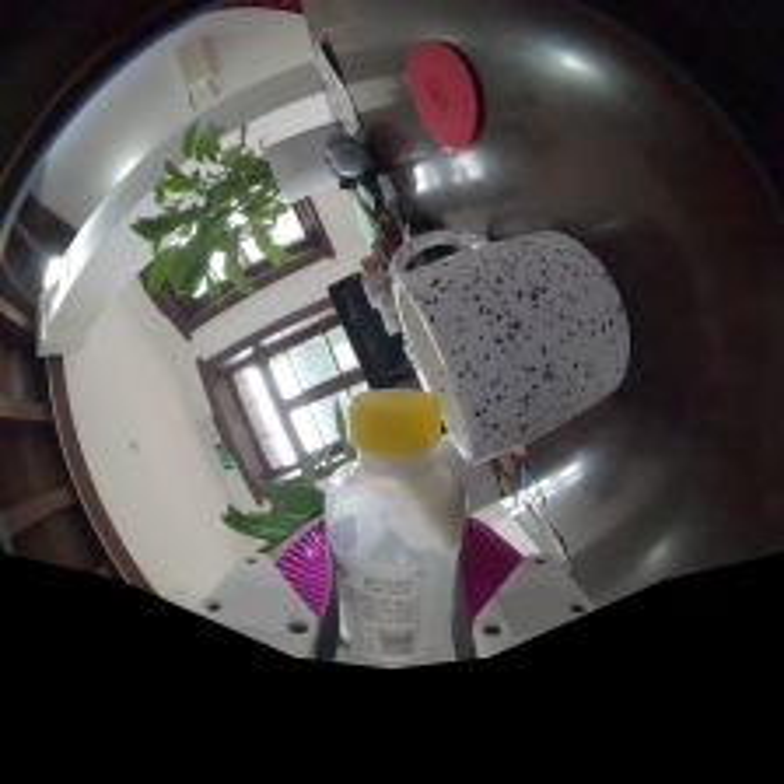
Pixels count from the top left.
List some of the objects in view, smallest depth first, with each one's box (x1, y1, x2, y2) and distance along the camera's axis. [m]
1. white speckled mug: [392, 231, 630, 462], 0.094 m
2. green potted plant: [133, 122, 298, 304], 0.455 m
3. green potted plant: [224, 402, 357, 553], 0.477 m

